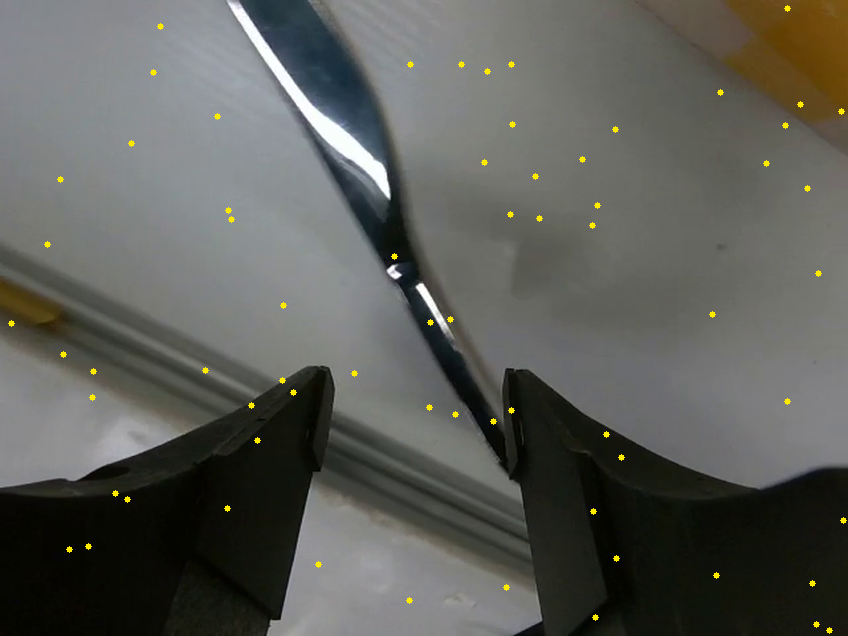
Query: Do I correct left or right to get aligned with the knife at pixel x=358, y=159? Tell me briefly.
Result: Confirmed: left.
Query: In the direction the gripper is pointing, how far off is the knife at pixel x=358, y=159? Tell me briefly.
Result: About 4.9 centimetres, forward only.
